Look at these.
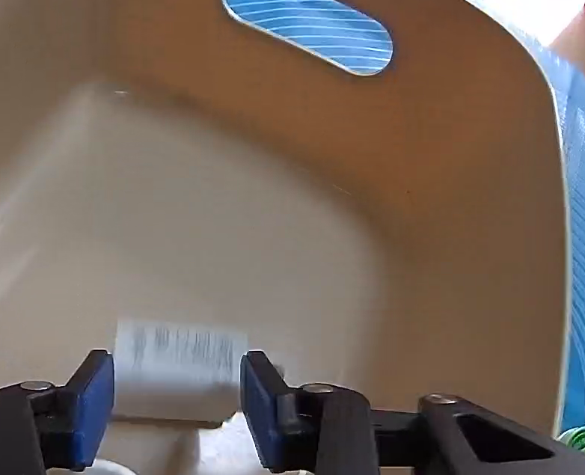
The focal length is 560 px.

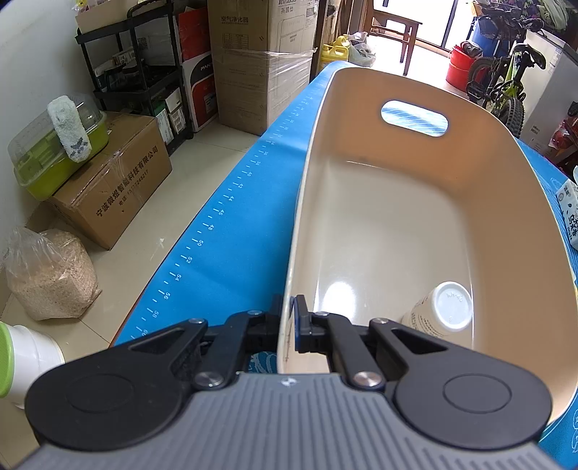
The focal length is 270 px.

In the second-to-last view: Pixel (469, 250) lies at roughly 20.6 cm from the camera.
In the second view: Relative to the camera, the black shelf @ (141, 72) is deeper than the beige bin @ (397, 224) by 35.9 cm.
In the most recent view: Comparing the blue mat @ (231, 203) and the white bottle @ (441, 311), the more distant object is the blue mat.
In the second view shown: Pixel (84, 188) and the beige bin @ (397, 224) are 73.5 cm apart.
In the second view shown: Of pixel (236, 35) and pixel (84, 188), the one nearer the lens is pixel (84, 188).
